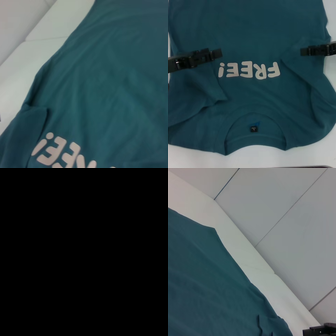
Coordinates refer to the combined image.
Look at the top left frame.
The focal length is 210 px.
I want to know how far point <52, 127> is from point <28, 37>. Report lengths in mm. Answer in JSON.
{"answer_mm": 553}
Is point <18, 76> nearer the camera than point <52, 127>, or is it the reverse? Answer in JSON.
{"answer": "point <52, 127>"}
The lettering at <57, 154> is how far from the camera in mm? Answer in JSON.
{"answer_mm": 349}
